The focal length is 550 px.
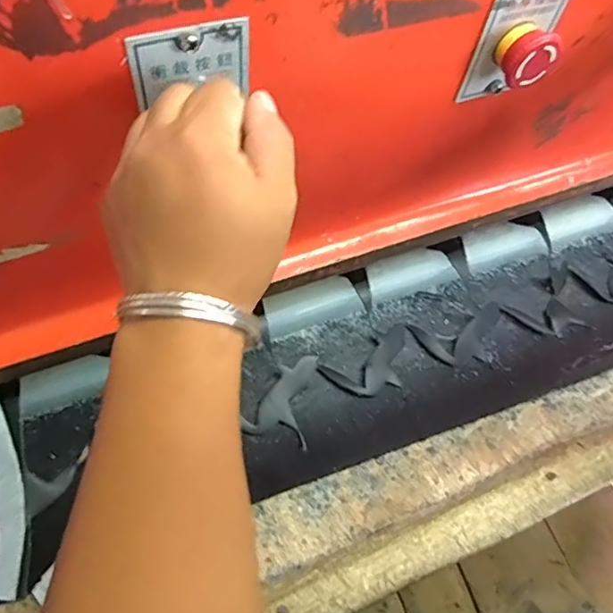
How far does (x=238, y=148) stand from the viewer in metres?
0.235

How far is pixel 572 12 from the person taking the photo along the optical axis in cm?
37.4

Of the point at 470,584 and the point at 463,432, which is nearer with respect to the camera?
the point at 463,432

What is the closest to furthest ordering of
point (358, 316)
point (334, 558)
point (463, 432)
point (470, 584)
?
point (334, 558), point (463, 432), point (358, 316), point (470, 584)

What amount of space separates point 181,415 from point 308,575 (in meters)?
0.216

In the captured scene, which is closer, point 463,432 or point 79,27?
point 79,27

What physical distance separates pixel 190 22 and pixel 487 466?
0.396 metres

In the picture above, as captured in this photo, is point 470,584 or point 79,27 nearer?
point 79,27

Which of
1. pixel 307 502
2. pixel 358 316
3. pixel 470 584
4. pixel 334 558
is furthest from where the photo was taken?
pixel 470 584

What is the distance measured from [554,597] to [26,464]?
3.970 ft

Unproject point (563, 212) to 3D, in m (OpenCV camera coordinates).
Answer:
(0.273, -0.100, 0.585)

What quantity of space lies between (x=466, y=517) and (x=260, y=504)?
0.512 feet

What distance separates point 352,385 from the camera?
0.497 meters

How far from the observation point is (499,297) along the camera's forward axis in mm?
567

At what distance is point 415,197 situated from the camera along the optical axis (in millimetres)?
486

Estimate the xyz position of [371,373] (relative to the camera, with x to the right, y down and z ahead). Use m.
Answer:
(0.060, 0.063, 0.508)

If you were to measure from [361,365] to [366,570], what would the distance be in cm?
19.0

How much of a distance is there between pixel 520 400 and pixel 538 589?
0.960m

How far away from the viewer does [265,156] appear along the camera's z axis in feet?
0.810

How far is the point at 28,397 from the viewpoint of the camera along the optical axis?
44.1 cm

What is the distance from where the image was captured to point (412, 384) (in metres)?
0.508

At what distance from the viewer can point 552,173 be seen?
526 millimetres

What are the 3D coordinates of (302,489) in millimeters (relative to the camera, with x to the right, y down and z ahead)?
(-3, 147, 440)
